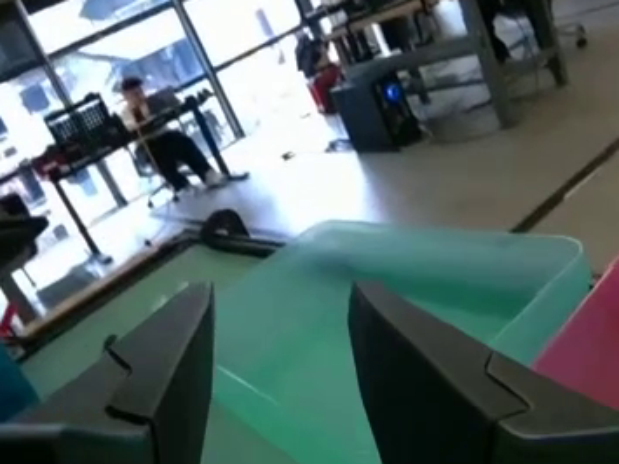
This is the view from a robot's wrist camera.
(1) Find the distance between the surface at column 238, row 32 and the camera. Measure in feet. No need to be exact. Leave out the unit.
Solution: 17
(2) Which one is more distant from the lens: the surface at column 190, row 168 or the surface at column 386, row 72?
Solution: surface at column 190, row 168
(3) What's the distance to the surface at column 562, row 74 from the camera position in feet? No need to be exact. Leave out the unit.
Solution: 12
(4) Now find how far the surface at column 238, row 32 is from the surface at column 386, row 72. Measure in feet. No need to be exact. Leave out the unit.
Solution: 6
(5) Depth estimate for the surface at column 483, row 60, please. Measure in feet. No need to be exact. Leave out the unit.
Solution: 11
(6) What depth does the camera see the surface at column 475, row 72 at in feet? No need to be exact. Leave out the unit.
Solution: 12
